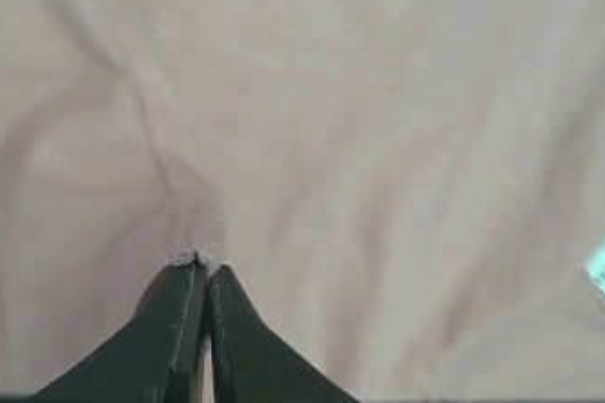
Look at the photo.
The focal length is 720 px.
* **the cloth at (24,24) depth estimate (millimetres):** 185
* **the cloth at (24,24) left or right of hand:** left
